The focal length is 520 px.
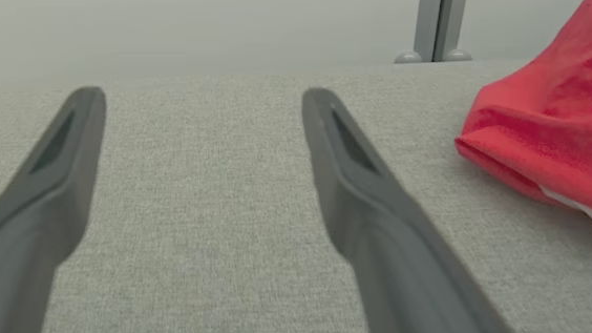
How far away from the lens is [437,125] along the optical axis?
1.206 ft

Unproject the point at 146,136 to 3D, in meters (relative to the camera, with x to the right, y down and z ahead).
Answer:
(-0.106, -0.021, 0.359)

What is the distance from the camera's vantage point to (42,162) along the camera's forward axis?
82mm

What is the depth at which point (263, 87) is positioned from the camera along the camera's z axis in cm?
42.2

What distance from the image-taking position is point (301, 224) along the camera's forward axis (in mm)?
287

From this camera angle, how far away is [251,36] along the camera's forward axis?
2.362ft

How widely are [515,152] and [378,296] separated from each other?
236 millimetres

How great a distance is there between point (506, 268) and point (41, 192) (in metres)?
0.239

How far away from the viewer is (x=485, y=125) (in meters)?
0.309

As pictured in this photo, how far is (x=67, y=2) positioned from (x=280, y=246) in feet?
1.845

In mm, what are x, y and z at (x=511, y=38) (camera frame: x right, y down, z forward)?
(311, -186, 766)

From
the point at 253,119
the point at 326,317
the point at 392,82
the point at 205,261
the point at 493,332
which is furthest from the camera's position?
the point at 392,82

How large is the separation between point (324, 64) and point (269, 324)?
22.10 inches

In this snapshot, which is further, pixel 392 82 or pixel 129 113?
pixel 392 82

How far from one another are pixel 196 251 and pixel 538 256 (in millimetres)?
166

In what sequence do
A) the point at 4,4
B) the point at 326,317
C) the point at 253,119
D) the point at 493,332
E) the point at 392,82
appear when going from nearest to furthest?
the point at 493,332 < the point at 326,317 < the point at 253,119 < the point at 392,82 < the point at 4,4

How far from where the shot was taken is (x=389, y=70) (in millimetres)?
449

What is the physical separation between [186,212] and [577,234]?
0.658ft

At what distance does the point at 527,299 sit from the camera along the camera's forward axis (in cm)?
25.5

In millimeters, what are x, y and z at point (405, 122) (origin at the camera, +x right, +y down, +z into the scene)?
(76, -32, 373)

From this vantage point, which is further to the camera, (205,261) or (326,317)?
(205,261)

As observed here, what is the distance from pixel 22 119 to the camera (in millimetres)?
384

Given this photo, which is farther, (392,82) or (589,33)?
(392,82)
